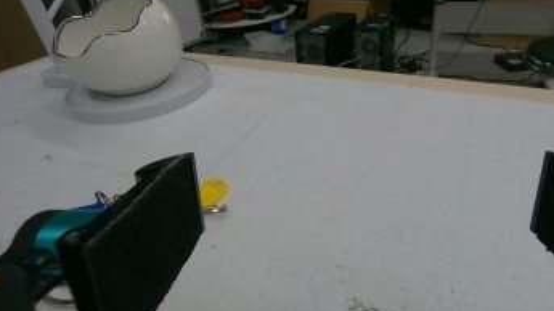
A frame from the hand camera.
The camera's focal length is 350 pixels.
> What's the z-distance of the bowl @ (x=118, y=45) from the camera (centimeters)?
34.8 centimeters
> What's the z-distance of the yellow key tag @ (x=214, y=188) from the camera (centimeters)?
27.1 centimeters
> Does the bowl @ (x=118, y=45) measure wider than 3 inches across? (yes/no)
yes
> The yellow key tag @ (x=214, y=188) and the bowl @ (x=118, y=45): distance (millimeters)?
199 millimeters
